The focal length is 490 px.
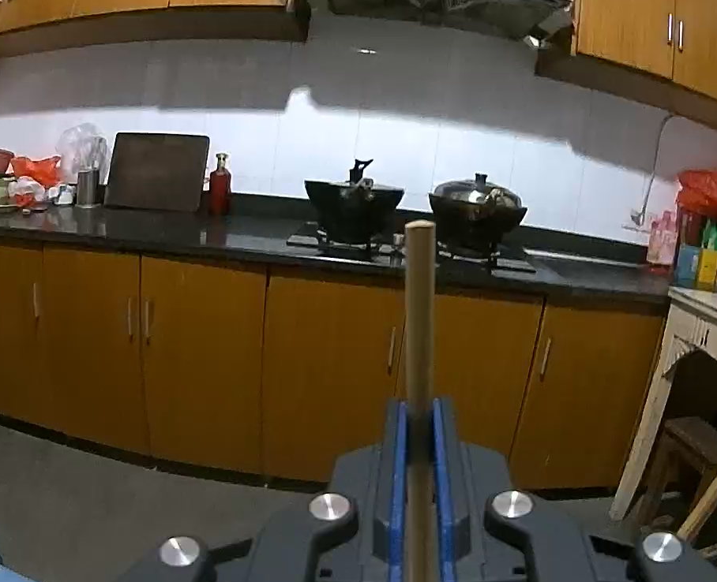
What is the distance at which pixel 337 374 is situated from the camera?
52.42 inches

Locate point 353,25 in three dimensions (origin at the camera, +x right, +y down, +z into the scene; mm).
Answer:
(-44, -1000, 1639)

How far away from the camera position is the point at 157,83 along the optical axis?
5.584 ft

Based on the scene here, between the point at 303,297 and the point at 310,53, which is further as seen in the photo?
the point at 310,53

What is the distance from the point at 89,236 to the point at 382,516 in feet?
4.72

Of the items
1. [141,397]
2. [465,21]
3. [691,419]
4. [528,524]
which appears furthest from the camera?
[465,21]

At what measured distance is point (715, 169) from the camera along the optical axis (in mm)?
1686

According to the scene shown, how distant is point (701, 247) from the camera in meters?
1.60

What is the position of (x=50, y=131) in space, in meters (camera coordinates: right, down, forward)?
(-1.377, -0.689, 1.740)

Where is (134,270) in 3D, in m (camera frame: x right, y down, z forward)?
(-0.638, -0.059, 1.273)

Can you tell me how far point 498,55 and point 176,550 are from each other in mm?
1917

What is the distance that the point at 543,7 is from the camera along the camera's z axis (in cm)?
125.2

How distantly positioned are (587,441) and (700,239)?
1.02m

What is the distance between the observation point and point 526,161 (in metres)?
1.72

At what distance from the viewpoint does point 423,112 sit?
1699 mm

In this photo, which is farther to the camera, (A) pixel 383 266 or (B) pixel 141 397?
(B) pixel 141 397

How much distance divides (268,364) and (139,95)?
124.0 cm

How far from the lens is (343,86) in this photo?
5.544 feet

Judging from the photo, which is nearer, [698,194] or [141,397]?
[141,397]

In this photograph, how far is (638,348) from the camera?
127.8 centimetres

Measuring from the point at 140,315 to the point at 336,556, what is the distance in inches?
54.49

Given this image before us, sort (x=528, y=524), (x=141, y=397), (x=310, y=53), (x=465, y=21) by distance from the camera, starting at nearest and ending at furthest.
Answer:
(x=528, y=524) < (x=141, y=397) < (x=465, y=21) < (x=310, y=53)

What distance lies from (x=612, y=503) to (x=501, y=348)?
76.6 cm
